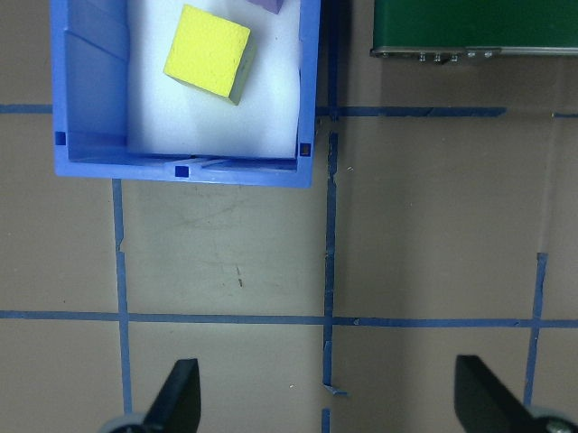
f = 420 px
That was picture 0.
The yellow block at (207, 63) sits 35.9 cm from the camera.
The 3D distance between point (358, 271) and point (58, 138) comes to 32.7 cm.
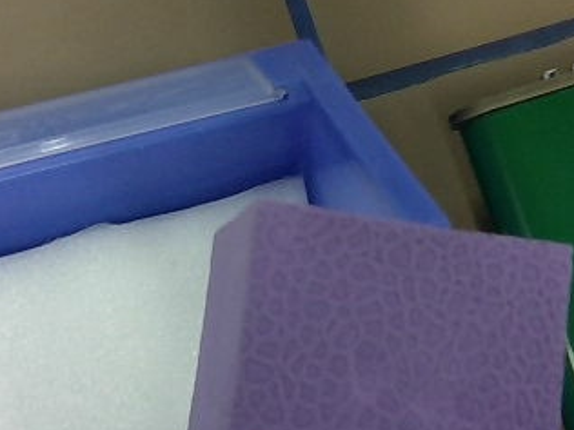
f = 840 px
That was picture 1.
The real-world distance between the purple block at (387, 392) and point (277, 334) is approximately 2.1 cm.
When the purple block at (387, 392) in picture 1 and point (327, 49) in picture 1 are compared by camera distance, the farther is point (327, 49) in picture 1.
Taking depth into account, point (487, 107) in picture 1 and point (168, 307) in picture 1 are 15.0 cm apart.
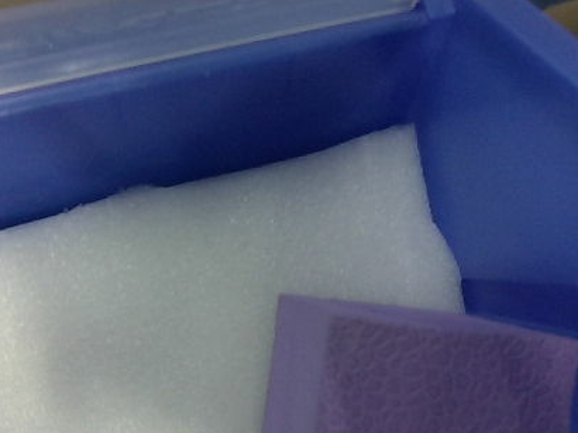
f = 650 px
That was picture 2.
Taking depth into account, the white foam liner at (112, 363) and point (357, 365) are 8.2 cm apart.
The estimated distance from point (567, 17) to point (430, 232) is 11.4 cm.
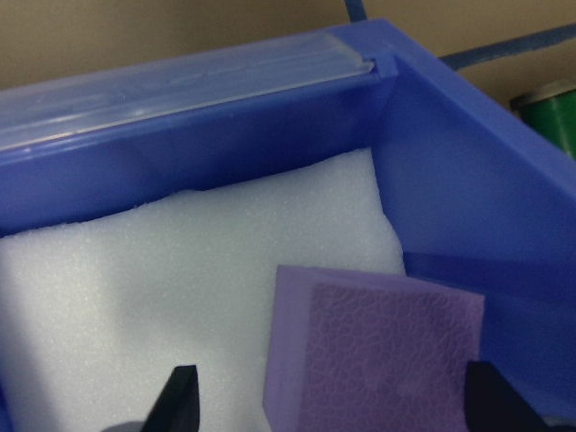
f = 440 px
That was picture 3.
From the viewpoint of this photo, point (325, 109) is 17.2 cm away.
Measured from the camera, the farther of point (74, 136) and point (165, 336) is point (165, 336).
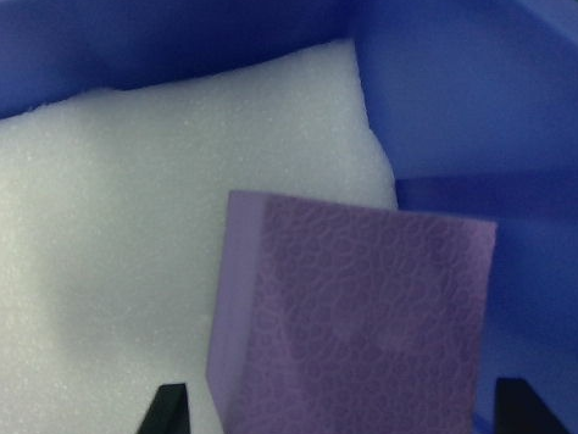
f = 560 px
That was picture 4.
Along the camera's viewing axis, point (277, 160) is 19.0 cm out.
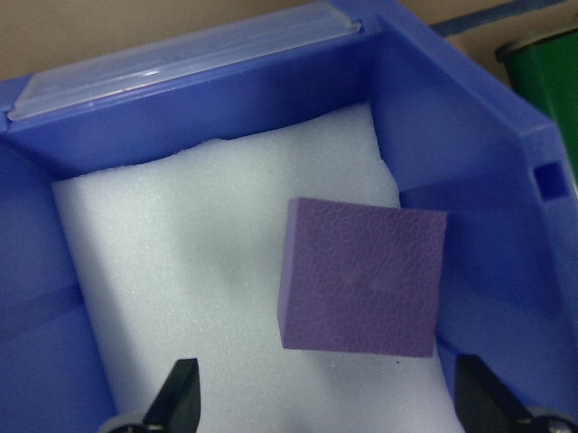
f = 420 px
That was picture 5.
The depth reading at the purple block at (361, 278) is 16.4 cm.
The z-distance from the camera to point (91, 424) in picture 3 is 17.6 cm.
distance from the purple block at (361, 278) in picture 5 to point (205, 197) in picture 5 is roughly 9.8 cm
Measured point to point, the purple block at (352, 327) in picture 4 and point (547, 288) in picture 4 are 4.9 cm apart.
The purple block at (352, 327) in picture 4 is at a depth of 13.4 cm.
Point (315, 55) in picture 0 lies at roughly 31.4 cm from the camera.
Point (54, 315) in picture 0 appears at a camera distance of 50.4 cm.
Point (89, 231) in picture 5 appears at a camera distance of 21.5 cm.
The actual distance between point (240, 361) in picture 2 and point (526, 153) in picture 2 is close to 9.9 cm.
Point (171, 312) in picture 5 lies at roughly 21.9 cm from the camera.
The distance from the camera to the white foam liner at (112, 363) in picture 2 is 18.5 cm.
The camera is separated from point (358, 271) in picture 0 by 48.4 cm.
